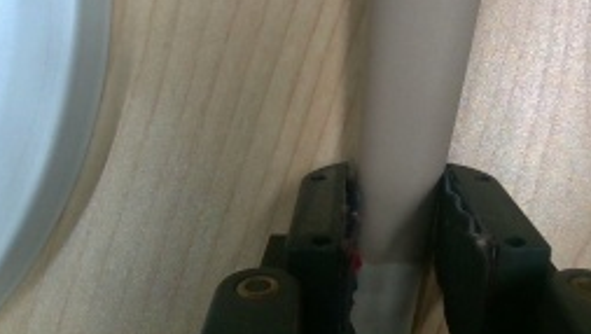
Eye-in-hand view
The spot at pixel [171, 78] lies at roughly 11.2 centimeters from the camera.
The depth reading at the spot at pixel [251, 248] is 11.2 centimeters.
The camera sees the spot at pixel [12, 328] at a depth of 11.9 centimeters.
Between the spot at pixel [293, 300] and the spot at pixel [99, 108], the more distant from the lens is the spot at pixel [99, 108].
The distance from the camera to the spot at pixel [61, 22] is 10.3 centimeters.
